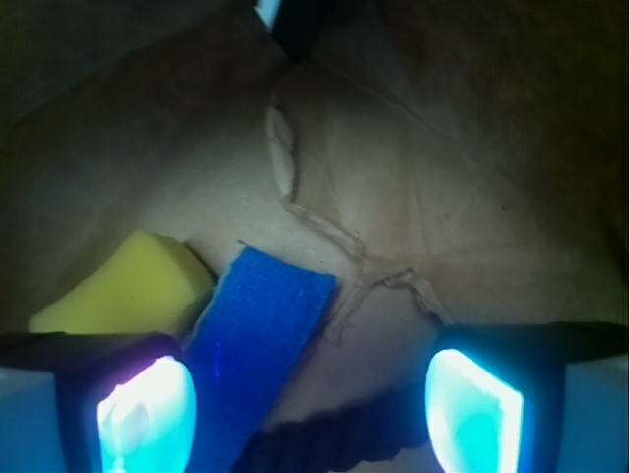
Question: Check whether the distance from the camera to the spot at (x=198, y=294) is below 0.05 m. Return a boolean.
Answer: false

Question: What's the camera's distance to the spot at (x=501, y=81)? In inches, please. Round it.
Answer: approximately 4 in

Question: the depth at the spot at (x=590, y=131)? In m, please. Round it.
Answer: approximately 0.09 m

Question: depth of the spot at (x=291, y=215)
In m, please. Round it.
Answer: approximately 0.11 m

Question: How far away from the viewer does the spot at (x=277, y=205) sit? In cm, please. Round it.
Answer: approximately 11 cm

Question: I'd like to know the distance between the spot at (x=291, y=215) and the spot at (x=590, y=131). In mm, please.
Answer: approximately 99 mm

